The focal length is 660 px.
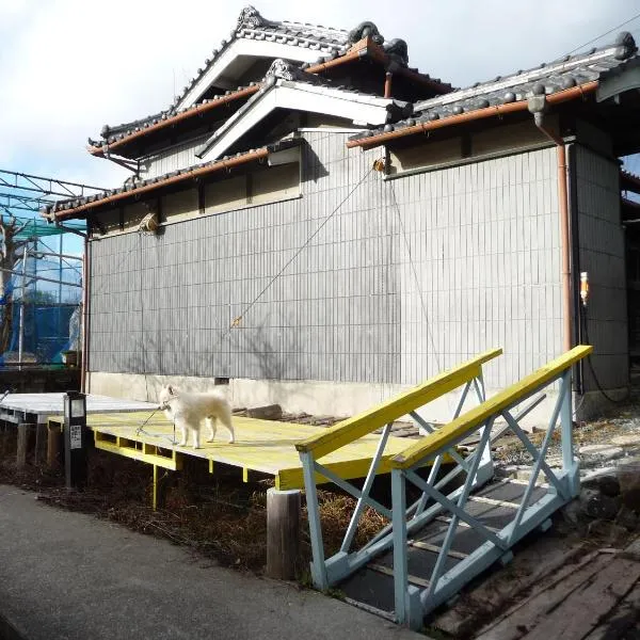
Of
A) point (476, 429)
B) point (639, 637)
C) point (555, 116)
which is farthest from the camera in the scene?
point (555, 116)

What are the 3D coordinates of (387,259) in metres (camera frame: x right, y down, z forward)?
(0.96, -0.85, 9.30)

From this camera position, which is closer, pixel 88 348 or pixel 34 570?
pixel 34 570

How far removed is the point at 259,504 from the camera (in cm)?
571

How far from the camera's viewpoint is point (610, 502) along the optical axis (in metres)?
4.71

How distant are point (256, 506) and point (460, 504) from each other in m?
2.18

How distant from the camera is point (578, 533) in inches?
181

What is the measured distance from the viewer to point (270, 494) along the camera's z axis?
4383 millimetres

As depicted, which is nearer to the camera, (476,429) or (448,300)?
(476,429)

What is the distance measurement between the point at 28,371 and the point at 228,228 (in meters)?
6.60

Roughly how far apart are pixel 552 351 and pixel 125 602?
5.40m

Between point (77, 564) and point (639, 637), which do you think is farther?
point (77, 564)

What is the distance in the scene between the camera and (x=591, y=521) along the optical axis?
4684 millimetres

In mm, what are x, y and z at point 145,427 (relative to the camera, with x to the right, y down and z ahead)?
(-1991, 1224, 7504)

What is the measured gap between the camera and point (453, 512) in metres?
3.96

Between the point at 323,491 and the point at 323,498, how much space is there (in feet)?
0.49

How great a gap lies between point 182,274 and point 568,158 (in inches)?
296

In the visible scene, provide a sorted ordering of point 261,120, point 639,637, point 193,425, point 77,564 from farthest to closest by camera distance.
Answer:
point 261,120 → point 193,425 → point 77,564 → point 639,637

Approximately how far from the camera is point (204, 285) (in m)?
12.1

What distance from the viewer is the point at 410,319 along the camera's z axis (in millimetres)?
9016

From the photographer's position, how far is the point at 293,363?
10.5 metres

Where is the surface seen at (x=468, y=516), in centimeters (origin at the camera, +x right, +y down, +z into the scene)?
(91, 120, 402)

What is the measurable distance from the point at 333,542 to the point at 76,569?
188cm
